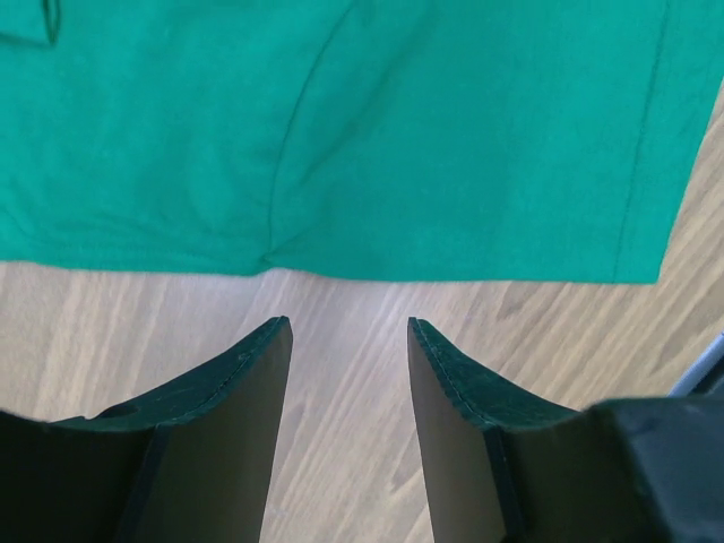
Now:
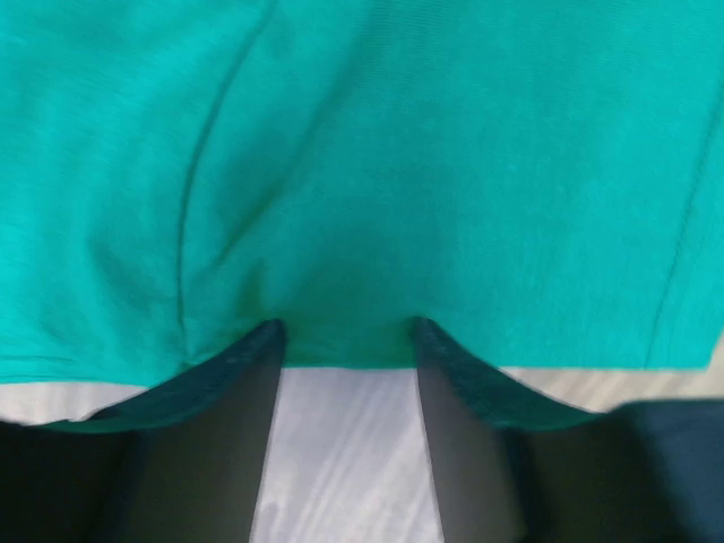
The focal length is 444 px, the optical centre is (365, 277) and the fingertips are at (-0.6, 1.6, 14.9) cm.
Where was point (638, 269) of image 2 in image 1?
[601, 201]
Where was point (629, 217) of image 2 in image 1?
[596, 159]
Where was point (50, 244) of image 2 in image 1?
[171, 151]
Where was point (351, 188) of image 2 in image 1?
[406, 132]
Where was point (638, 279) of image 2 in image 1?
[606, 209]
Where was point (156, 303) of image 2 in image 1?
[254, 204]
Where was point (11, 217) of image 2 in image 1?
[141, 126]
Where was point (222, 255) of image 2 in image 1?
[306, 176]
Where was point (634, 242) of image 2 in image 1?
[601, 179]
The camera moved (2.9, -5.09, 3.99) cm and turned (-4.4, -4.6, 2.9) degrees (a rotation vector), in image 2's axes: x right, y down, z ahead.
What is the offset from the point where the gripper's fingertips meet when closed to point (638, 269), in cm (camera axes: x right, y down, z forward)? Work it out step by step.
In image 1: (601, 201)
Lens distortion: small
Without the rotation = (601, 201) rotated by (4.4, 4.6, -2.9) degrees = (648, 147)
Shift in y = 147 - 269 = -122 px
Pixels from centre = 147 - 277 = -130 px
Depth = (focal length * move down - pixels from centre * move ahead) / shift = (444 * (-5.09) - (-130) * 3.99) / (-122) = (-2259.96 - (-518.7)) / (-122) = -1741.26 / (-122) = 14.3 cm
Right of the camera = (x - centre x) * depth / focal length = (638 - 365) * 14.3 / 444 = 8.8 cm
Down from the camera = (y - centre y) * depth / focal length = (269 - 277) * 14.3 / 444 = -0.3 cm
Offset = (right, down, depth) - fingertips = (8.8, -0.3, 14.3) - (-0.6, 1.6, 14.9) = (9.4, -1.9, -0.6) cm
Would the fingertips close on that exact spot? no
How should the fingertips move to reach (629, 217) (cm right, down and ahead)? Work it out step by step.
In image 1: (596, 159)
Lens distortion: small
Without the rotation = (596, 159) rotated by (4.4, 4.6, -2.9) degrees = (642, 102)
Shift in y = 102 - 217 = -115 px
Pixels from centre = 102 - 277 = -175 px
Depth = (focal length * move down - pixels from centre * move ahead) / shift = (444 * (-5.09) - (-175) * 3.99) / (-115) = (-2259.96 - (-698.25)) / (-115) = -1561.71 / (-115) = 13.6 cm
Right of the camera = (x - centre x) * depth / focal length = (629 - 365) * 13.6 / 444 = 8.1 cm
Down from the camera = (y - centre y) * depth / focal length = (217 - 277) * 13.6 / 444 = -1.8 cm
Offset = (right, down, depth) - fingertips = (8.1, -1.8, 13.6) - (-0.6, 1.6, 14.9) = (8.7, -3.4, -1.3) cm
Would the fingertips close on that exact spot? no
